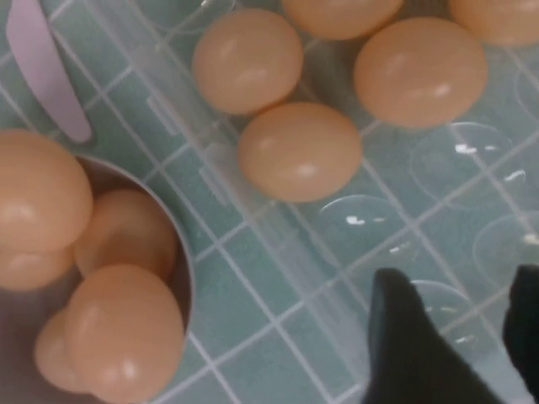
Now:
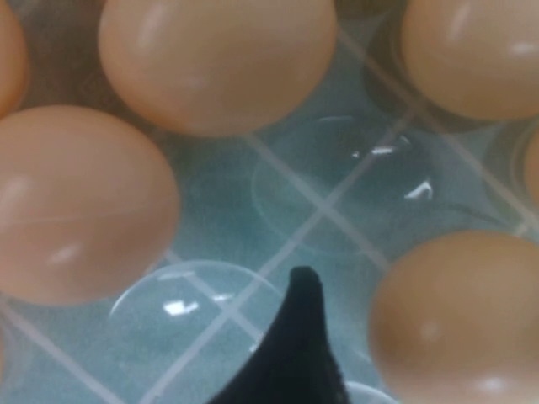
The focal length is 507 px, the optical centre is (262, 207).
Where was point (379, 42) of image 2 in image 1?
out of view
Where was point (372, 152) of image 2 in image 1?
out of view
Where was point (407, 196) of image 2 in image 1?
out of view
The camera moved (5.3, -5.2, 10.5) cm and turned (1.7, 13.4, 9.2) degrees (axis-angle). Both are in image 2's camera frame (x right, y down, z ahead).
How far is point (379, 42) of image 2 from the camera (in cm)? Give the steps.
In image 1: out of view, so can't triangulate
Depth by eye ~ 14.7 cm
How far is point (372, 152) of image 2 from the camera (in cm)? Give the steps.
In image 1: out of view, so can't triangulate
Depth by eye ~ 14.9 cm
